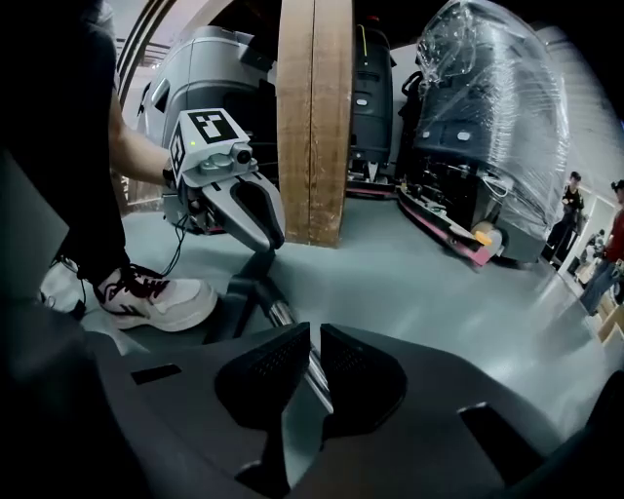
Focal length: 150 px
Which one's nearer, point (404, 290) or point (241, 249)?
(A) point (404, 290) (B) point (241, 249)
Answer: (A) point (404, 290)
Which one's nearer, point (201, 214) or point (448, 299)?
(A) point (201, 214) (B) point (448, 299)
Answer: (A) point (201, 214)
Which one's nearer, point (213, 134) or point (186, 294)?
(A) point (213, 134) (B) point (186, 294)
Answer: (A) point (213, 134)
